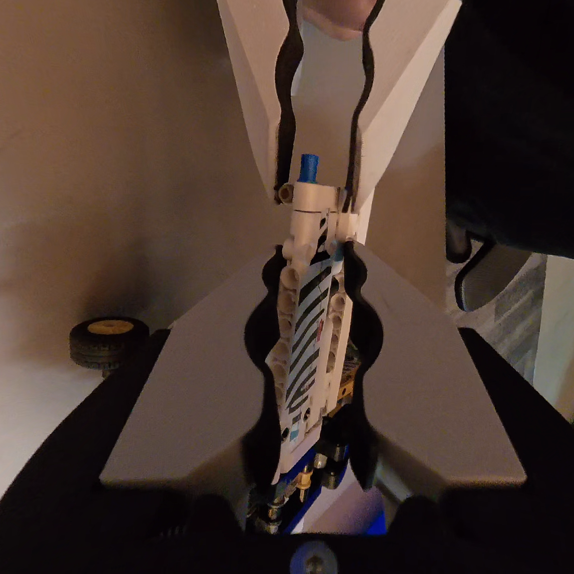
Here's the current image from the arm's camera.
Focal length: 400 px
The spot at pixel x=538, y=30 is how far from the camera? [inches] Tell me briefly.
The z-distance from the camera to the spot at pixel x=538, y=30 is 10.2 inches.

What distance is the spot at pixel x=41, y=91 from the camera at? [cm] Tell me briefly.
The spot at pixel x=41, y=91 has a depth from the camera of 16.4 centimetres.

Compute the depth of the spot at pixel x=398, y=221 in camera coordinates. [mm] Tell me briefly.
From the viewpoint of this photo, the spot at pixel x=398, y=221 is 319 millimetres away.

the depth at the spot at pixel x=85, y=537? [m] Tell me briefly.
The estimated depth of the spot at pixel x=85, y=537 from the camera is 0.059 metres.

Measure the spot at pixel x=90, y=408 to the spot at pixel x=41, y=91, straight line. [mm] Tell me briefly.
The distance from the spot at pixel x=90, y=408 to the spot at pixel x=41, y=91 is 141 millimetres.

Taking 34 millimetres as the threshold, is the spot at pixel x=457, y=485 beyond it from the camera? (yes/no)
Yes.

